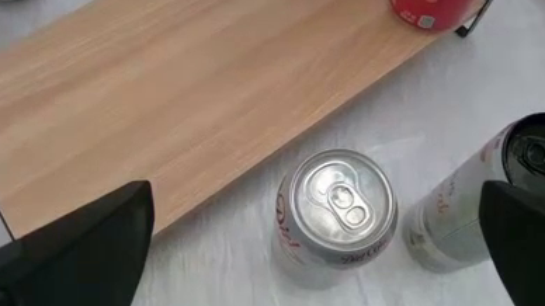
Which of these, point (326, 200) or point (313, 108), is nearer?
point (326, 200)

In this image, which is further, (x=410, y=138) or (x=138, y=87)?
(x=410, y=138)

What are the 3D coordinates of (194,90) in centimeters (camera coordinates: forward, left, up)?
(33.6, 5.7, 4.6)

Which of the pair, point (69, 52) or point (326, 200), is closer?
point (326, 200)

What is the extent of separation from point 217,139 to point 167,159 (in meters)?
0.036

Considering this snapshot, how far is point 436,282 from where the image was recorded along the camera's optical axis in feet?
1.104

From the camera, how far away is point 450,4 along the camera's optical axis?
0.331 m

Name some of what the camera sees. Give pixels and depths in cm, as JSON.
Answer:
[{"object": "silver Coke can", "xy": [339, 216], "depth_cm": 22.9}]

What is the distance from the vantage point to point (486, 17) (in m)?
0.428

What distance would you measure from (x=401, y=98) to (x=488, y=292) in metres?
0.167

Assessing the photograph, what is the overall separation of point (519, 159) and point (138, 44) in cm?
27.4

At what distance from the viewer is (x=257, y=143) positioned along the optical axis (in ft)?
1.052

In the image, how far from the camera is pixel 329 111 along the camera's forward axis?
1.086 feet

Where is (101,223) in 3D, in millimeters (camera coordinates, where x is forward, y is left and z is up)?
(84, 31, -13)

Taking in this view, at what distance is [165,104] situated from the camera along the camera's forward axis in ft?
1.088

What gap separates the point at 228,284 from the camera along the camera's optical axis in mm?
333

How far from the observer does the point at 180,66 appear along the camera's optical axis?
343 mm

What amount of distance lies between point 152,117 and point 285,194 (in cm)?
13.8
